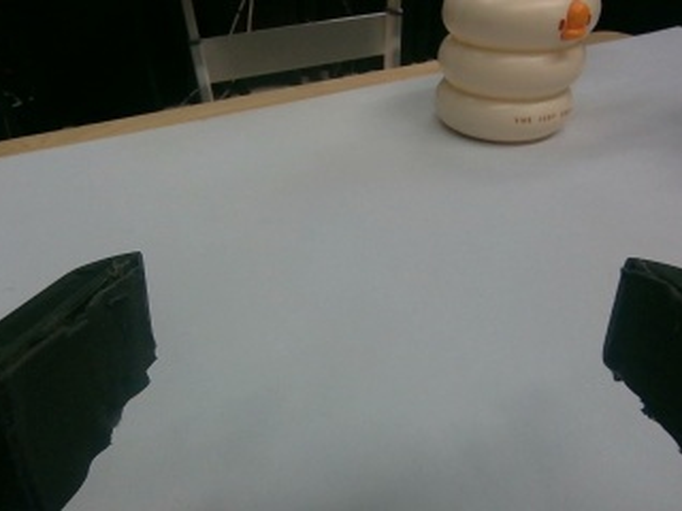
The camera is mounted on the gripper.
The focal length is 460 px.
Looking through the camera, the point at (x=271, y=405) is about 176 mm away.
Measured from the camera, the holder located at (x=510, y=69) is 306 mm away.
In this image, the depth of the point at (x=399, y=252) is roughly 247 mm.
In this photo, of the point at (x=79, y=158) and the point at (x=307, y=216), the more distant one is the point at (x=79, y=158).
In the depth comparison of the point at (x=467, y=375) and the point at (x=282, y=243), the closer one is the point at (x=467, y=375).
The point at (x=165, y=118) is at a depth of 464 mm.
